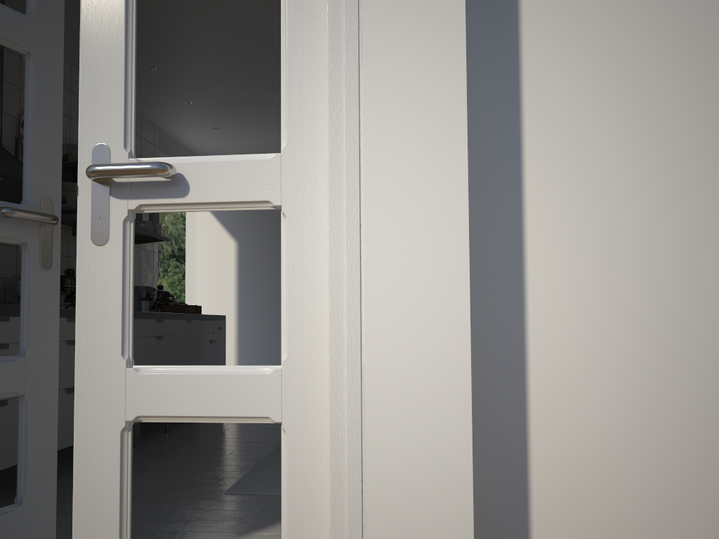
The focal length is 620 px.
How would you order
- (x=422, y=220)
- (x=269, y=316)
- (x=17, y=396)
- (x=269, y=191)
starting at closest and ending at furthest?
(x=422, y=220)
(x=269, y=191)
(x=17, y=396)
(x=269, y=316)

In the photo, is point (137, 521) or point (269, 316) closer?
point (137, 521)

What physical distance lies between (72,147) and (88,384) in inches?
116

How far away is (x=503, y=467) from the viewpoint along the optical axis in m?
1.35

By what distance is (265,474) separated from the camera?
10.1ft

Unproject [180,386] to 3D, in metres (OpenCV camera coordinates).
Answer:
(-0.37, 0.19, 1.28)

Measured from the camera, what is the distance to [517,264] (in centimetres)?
137

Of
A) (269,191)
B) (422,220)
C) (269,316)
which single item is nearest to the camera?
(422,220)

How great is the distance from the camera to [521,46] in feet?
4.57

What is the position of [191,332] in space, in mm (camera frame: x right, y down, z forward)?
(-1279, 293, 4731)

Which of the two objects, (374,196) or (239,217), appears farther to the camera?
(239,217)

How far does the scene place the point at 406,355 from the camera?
1.18m

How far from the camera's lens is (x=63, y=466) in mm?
3337

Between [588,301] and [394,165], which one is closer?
[394,165]

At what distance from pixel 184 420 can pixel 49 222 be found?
0.90 metres

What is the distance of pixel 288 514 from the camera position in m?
1.24

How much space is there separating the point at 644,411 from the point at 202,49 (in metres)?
3.74

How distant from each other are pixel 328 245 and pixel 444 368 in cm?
34

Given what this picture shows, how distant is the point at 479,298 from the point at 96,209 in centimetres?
84

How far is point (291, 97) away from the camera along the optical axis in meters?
1.28

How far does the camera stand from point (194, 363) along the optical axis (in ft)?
15.7

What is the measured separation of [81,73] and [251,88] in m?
3.64

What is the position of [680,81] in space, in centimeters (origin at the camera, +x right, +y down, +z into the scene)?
(70, -46, 135)
